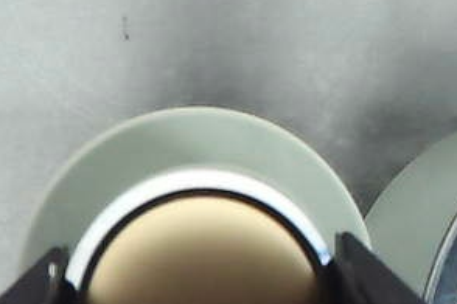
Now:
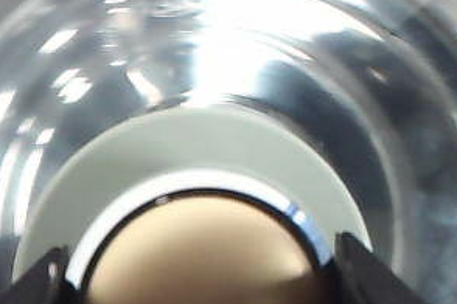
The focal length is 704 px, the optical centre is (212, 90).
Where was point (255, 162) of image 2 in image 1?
moved
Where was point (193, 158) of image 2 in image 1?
moved
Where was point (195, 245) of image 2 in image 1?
moved
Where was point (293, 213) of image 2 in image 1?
moved
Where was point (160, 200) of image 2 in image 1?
moved
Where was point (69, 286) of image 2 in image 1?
on the gripper
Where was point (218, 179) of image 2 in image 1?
moved
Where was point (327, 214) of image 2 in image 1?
moved
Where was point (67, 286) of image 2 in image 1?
on the gripper
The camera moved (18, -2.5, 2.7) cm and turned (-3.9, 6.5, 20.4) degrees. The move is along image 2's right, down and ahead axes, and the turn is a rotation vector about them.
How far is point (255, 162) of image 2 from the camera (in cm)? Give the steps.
Match in image 1: it moved, so can't triangulate
Estimated depth ≈ 10.8 cm
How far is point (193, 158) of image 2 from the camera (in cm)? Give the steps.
Match in image 1: it moved, so can't triangulate
Estimated depth ≈ 10.7 cm
